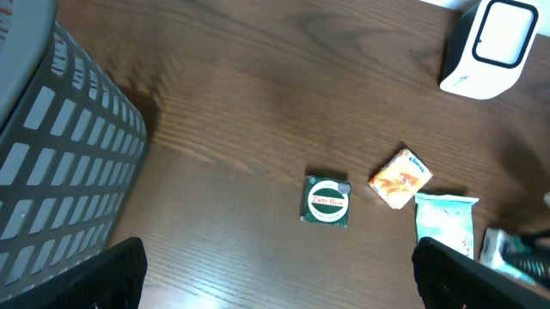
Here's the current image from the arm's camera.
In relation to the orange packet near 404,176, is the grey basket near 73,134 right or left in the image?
Left.
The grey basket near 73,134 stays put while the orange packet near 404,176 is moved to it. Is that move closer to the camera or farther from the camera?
Closer.
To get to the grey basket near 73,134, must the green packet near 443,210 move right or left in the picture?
Left.
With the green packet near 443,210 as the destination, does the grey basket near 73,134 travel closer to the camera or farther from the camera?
Farther.
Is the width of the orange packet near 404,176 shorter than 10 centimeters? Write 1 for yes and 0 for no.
1
